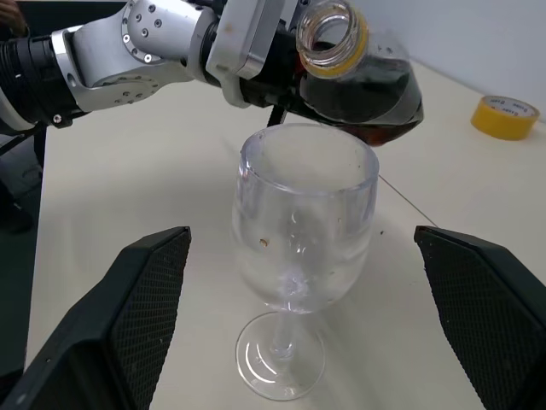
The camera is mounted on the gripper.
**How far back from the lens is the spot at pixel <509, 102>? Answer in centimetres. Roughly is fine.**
The camera is 55 cm from the spot at pixel <509, 102>.

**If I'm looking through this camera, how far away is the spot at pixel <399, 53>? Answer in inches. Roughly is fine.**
Somewhere near 6 in.

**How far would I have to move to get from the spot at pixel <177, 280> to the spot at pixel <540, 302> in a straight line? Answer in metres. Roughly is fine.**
Roughly 0.08 m in a straight line.

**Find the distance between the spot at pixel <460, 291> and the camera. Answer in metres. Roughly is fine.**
0.08 m or so.

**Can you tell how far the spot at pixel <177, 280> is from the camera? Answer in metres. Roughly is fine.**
About 0.09 m.

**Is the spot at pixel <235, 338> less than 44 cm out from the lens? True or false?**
True

